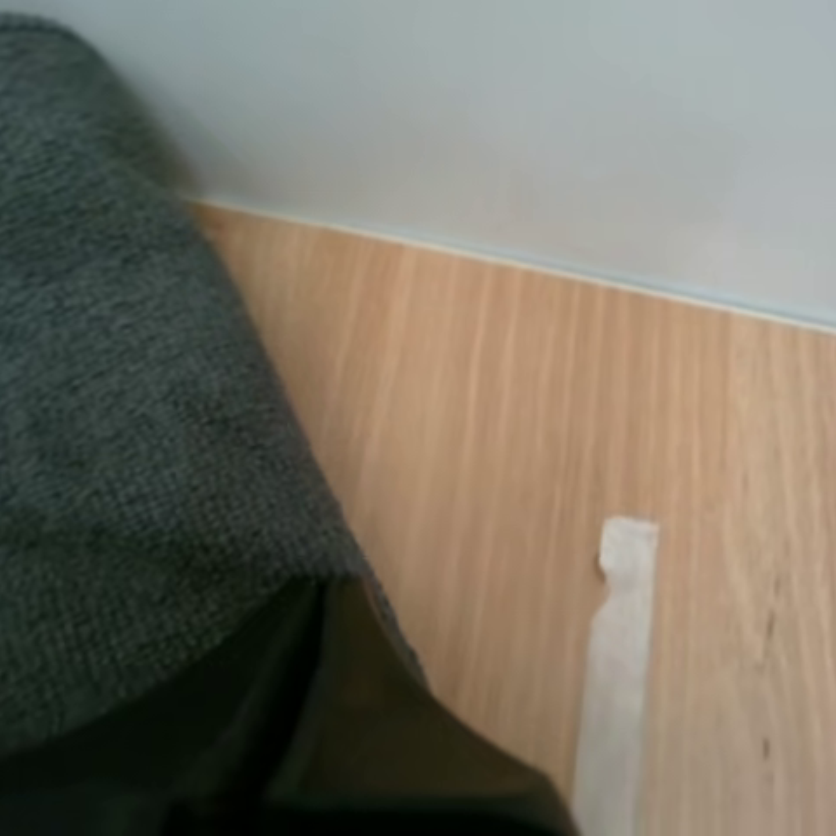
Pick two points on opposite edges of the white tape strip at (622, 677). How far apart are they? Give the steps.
True span ≈ 1.1 cm
Edges: (588, 675), (647, 680)
Apparent span = √((647 − 588)² + (680 − 675)²) = 59 px
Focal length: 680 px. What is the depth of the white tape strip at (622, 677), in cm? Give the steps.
Depth = focal length × true span ÷ apparent span = 680 × 1.1 ÷ 59 = 12.7 cm
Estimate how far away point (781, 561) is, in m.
0.13
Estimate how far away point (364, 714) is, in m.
0.07
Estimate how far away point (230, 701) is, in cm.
7.1
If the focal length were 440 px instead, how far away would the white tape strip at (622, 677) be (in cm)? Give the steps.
Depth = focal length × true span ÷ apparent span = 440 × 1.1 ÷ 59 = 8.2 cm
